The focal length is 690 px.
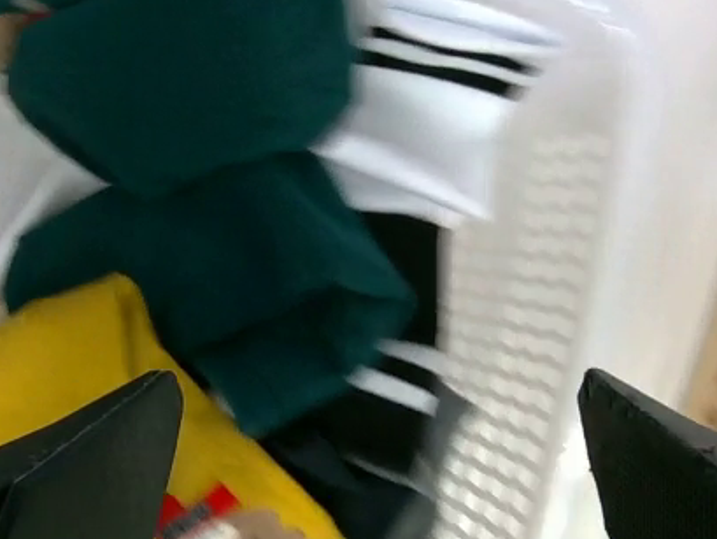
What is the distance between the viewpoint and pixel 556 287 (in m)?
0.276

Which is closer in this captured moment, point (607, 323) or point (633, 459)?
point (633, 459)

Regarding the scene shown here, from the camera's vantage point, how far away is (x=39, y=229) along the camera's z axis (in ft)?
0.898

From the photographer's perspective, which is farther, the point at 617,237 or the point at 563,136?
the point at 563,136

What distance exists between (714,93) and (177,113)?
0.313 meters

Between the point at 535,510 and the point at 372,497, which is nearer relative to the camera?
the point at 535,510

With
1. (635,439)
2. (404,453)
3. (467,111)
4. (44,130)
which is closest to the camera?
(635,439)

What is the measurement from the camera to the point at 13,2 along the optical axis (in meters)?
0.223

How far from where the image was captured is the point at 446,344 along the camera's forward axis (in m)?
0.308

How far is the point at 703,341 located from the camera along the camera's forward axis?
1.291 ft

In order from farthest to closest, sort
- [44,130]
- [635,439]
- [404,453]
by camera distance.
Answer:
[404,453]
[44,130]
[635,439]

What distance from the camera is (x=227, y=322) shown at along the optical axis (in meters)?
0.259

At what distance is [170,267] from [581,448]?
0.174m

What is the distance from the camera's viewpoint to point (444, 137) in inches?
12.00

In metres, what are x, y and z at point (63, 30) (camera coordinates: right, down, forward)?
(-0.094, -0.076, 0.221)

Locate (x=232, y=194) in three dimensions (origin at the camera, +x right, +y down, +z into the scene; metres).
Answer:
(-0.049, -0.029, 0.268)

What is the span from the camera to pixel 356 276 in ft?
0.826

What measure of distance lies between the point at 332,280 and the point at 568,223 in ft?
0.330

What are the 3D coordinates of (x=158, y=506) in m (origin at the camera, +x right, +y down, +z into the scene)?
(-0.040, 0.047, 0.135)

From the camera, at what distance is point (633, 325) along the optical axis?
1.264 ft

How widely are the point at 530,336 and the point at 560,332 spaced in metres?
0.016

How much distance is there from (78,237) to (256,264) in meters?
0.075

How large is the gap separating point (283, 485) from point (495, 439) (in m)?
0.091
